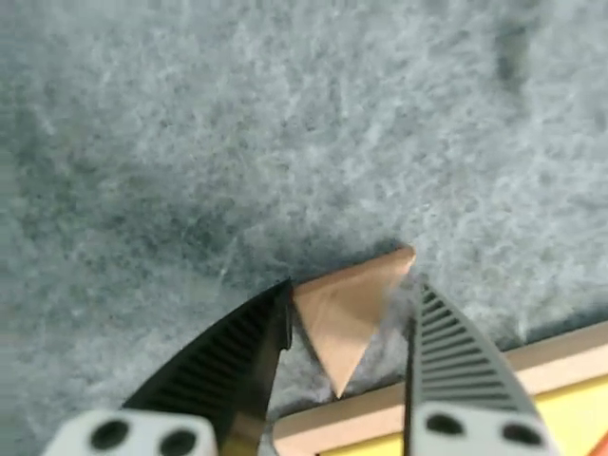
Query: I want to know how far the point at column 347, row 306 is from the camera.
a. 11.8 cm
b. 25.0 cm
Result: a
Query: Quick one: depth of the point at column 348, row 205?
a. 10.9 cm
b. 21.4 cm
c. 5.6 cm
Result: a
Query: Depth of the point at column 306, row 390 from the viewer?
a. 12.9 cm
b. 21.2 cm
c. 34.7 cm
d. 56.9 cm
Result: a
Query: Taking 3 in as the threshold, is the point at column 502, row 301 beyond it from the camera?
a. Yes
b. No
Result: a
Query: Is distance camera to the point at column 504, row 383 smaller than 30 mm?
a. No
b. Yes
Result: a
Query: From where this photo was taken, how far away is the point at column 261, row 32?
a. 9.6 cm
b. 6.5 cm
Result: a
